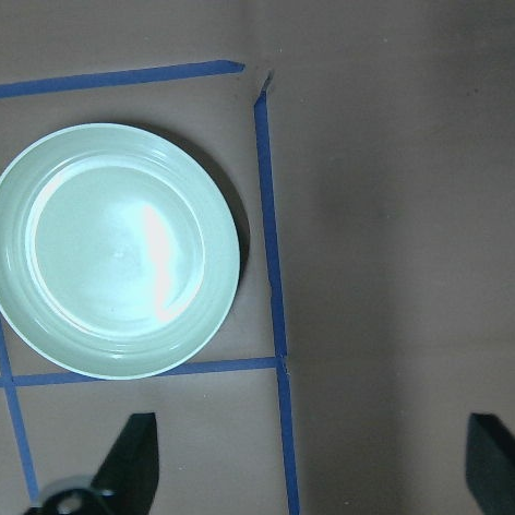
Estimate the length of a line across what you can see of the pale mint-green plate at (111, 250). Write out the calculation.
Actual size ≈ 20.0 cm
Edges: (110, 124), (110, 378)
Size in the image = 378 - 124 = 254 px
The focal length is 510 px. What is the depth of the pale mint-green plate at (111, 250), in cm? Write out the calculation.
Distance = focal length · actual size / size in the image = 510 · 20.0 / 254 = 40.2 cm
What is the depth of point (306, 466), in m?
0.461
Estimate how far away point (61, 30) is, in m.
0.376
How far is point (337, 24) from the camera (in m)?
0.370
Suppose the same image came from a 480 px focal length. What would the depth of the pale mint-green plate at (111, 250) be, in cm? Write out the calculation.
Distance = focal length · actual size / size in the image = 480 · 20.0 / 254 = 37.8 cm
